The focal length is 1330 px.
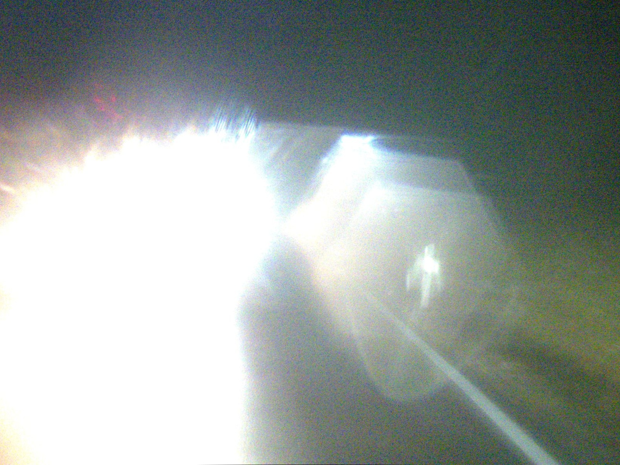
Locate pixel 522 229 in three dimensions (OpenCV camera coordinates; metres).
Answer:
(4.41, -0.07, 27.61)

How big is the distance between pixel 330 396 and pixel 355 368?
1.83 meters

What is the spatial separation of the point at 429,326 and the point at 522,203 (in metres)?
13.4

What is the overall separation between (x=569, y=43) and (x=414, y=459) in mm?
21702

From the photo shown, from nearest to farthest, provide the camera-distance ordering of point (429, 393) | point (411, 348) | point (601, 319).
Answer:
point (429, 393) → point (411, 348) → point (601, 319)

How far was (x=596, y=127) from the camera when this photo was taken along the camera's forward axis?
1125 inches

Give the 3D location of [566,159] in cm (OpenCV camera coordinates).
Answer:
(597, -168, 3092)

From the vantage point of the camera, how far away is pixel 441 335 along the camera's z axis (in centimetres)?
1623

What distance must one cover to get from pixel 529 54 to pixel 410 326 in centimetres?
1694

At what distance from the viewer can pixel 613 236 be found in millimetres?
20214

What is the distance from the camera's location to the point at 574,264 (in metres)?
21.3

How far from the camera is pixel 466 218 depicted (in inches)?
1419

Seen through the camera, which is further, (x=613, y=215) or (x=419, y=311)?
(x=613, y=215)

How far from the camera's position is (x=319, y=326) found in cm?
1722

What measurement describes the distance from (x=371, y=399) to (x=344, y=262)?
89.2 feet

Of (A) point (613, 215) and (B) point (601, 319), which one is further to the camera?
(A) point (613, 215)

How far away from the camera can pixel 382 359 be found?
534 inches

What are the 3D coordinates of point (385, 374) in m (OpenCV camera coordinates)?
(0.70, 1.31, 12.37)

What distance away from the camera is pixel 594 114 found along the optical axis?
2951cm

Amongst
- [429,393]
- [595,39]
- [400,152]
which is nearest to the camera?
[429,393]

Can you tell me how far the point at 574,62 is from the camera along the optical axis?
103 ft

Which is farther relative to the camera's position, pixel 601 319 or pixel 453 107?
pixel 453 107

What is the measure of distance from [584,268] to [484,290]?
3.03m
